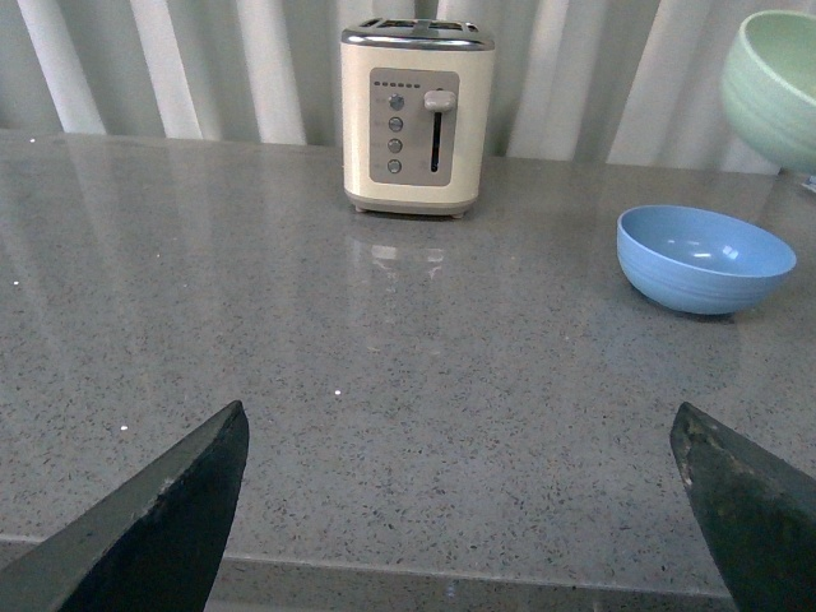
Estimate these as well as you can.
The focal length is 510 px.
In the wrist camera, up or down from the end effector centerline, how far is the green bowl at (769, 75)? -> up by 43 mm
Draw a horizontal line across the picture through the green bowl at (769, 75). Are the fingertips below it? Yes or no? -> yes
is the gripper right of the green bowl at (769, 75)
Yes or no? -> no
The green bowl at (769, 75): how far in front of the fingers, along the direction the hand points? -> approximately 237 mm
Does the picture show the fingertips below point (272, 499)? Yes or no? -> no
